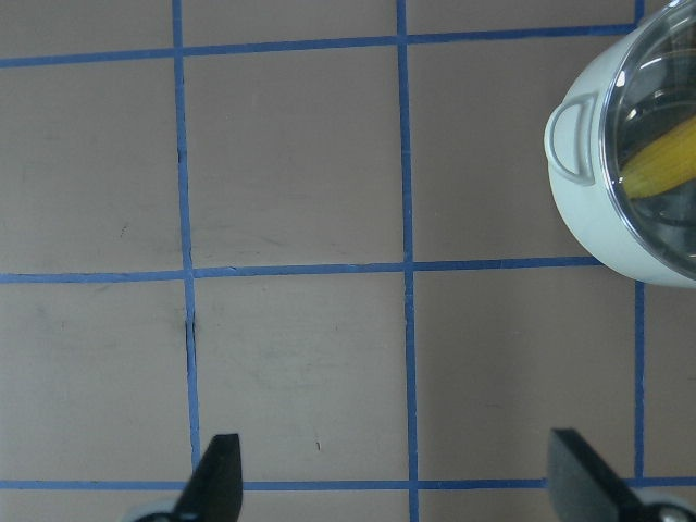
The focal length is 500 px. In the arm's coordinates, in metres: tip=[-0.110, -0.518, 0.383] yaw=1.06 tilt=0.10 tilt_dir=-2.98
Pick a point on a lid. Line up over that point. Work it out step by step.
Lid: at (648, 135)
Going straight down, the gripper lands at: (384, 305)
Offset right in the image: about 0.250 m
Offset up in the image: about 0.167 m
Image right, in the arm's axes = (cos(yaw), sin(yaw)) = (cos(1.06), sin(1.06)) = (0.489, 0.872)
Image up, in the arm's axes = (-sin(yaw), cos(yaw)) = (-0.872, 0.489)
Move = offset right * image right + offset up * image up = 0.250 * (0.489, 0.872) + 0.167 * (-0.872, 0.489) = (-0.023, 0.300) m
New position = tip + move = (-0.110, -0.518) + (-0.023, 0.300) = (-0.133, -0.218) m
Distance to move = sqrt((-0.023)^2 + 0.300^2) = 0.301 m
Lined up before moving (within 0.02 m)? 0.301 >= 0.02, so no
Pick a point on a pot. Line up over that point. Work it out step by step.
Pot: at (612, 195)
Going straight down, the gripper lands at: (384, 305)
Offset right in the image: about 0.177 m
Offset up in the image: about 0.101 m
Image right, in the arm's axes = (cos(yaw), sin(yaw)) = (cos(1.06), sin(1.06)) = (0.489, 0.872)
Image up, in the arm's axes = (-sin(yaw), cos(yaw)) = (-0.872, 0.489)
Move = offset right * image right + offset up * image up = 0.177 * (0.489, 0.872) + 0.101 * (-0.872, 0.489) = (-0.002, 0.204) m
New position = tip + move = (-0.110, -0.518) + (-0.002, 0.204) = (-0.112, -0.314) m
Distance to move = sqrt((-0.002)^2 + 0.204^2) = 0.204 m
Lined up before moving (within 0.02 m)? 0.204 >= 0.02, so no
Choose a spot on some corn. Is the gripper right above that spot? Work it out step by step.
Corn: at (666, 163)
Going straight down, the gripper lands at: (384, 305)
Offset right in the image: about 0.245 m
Offset up in the image: about 0.134 m
Image right, in the arm's axes = (cos(yaw), sin(yaw)) = (cos(1.06), sin(1.06)) = (0.489, 0.872)
Image up, in the arm's axes = (-sin(yaw), cos(yaw)) = (-0.872, 0.489)
Move = offset right * image right + offset up * image up = 0.245 * (0.489, 0.872) + 0.134 * (-0.872, 0.489) = (0.003, 0.279) m
New position = tip + move = (-0.110, -0.518) + (0.003, 0.279) = (-0.107, -0.239) m
Distance to move = sqrt(0.003^2 + 0.279^2) = 0.279 m
Lined up (within 0.02 m)? 0.279 >= 0.02, so no
